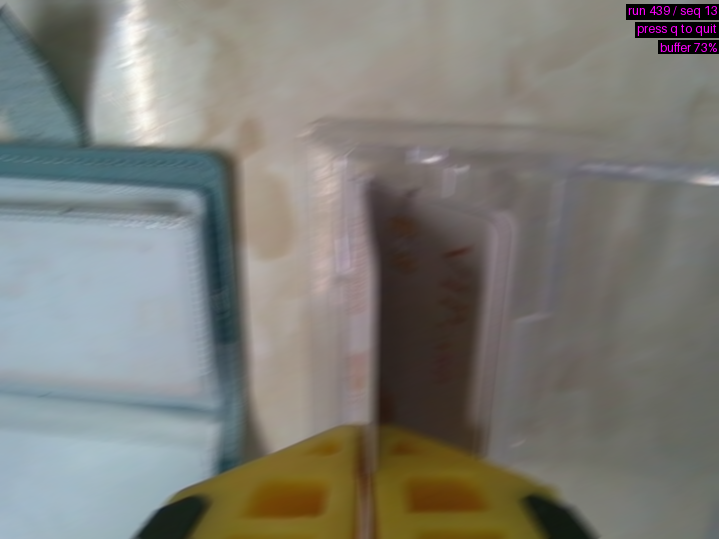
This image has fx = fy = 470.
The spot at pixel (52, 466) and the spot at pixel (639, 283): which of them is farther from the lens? the spot at pixel (52, 466)
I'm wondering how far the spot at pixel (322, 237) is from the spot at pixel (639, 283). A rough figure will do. 9cm
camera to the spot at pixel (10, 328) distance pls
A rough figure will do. 14cm
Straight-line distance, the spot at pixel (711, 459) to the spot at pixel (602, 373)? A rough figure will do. 5cm
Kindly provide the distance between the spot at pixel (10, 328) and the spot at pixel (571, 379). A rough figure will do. 17cm
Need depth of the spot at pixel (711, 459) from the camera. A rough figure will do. 14cm
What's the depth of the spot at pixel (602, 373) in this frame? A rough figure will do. 14cm
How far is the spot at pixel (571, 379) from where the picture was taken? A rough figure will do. 14cm
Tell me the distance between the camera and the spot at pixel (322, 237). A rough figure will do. 13cm
